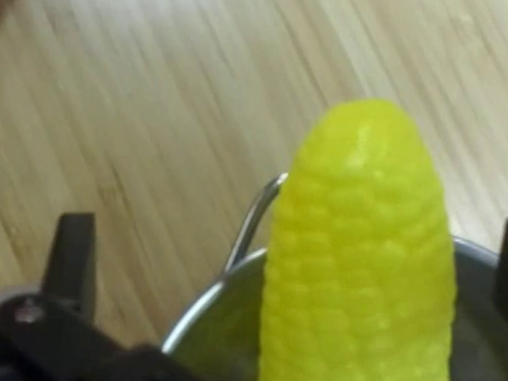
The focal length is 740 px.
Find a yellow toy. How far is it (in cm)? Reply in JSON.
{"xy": [362, 258], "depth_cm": 14.1}
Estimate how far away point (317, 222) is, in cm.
14.4
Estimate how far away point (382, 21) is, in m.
0.244
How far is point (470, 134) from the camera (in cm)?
23.9
